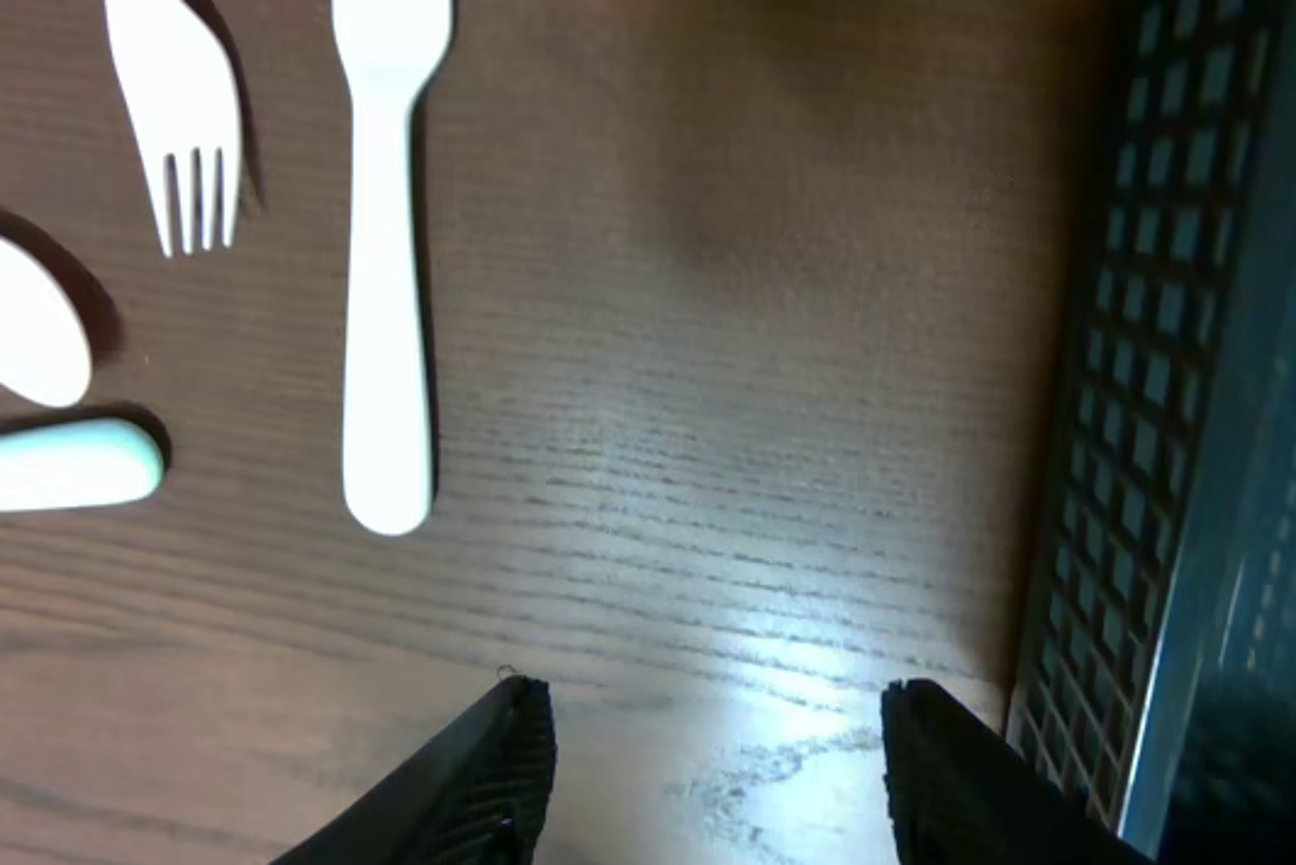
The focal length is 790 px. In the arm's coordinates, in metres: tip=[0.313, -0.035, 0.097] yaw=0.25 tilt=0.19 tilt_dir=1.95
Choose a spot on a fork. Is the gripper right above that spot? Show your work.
Fork: at (179, 98)
Spot straight below the gripper: (714, 461)
Gap right in the image ≈ -0.122 m
Gap up in the image ≈ 0.085 m
Image right, in the arm's axes = (cos(yaw), sin(yaw)) = (cos(0.25), sin(0.25)) = (0.969, 0.247)
Image up, in the arm's axes = (-sin(yaw), cos(yaw)) = (-0.247, 0.969)
Move = gap right × image right + gap up × image up = -0.122 × (0.969, 0.247) + 0.085 × (-0.247, 0.969) = (-0.139, 0.052) m
Target = tip + move = (0.313, -0.035) + (-0.139, 0.052) = (0.174, 0.017) m
Length of the move = √((-0.139)² + 0.052²) = 0.148 m
Lined up (within 0.02 m)? 0.148 ≥ 0.02, so no
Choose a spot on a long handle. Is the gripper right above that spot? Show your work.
Long handle: at (386, 269)
Spot straight below the gripper: (714, 461)
Gap right in the image ≈ -0.078 m
Gap up in the image ≈ 0.048 m
Image right, in the arm's axes = (cos(yaw), sin(yaw)) = (cos(0.25), sin(0.25)) = (0.969, 0.247)
Image up, in the arm's axes = (-sin(yaw), cos(yaw)) = (-0.247, 0.969)
Move = gap right × image right + gap up × image up = -0.078 × (0.969, 0.247) + 0.048 × (-0.247, 0.969) = (-0.087, 0.027) m
Target = tip + move = (0.313, -0.035) + (-0.087, 0.027) = (0.226, -0.008) m
Length of the move = √((-0.087)² + 0.027²) = 0.091 m
Lined up (within 0.02 m)? 0.091 ≥ 0.02, so no
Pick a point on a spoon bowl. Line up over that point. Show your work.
Spoon bowl: at (10, 317)
Spot straight below the gripper: (714, 461)
Gap right in the image ≈ -0.170 m
Gap up in the image ≈ 0.035 m
Image right, in the arm's axes = (cos(yaw), sin(yaw)) = (cos(0.25), sin(0.25)) = (0.969, 0.247)
Image up, in the arm's axes = (-sin(yaw), cos(yaw)) = (-0.247, 0.969)
Move = gap right × image right + gap up × image up = -0.170 × (0.969, 0.247) + 0.035 × (-0.247, 0.969) = (-0.173, -0.008) m
Target = tip + move = (0.313, -0.035) + (-0.173, -0.008) = (0.140, -0.043) m
Length of the move = √((-0.173)² + (-0.008)²) = 0.173 m
Lined up before the move (within 0.02 m)? 0.173 ≥ 0.02, so no
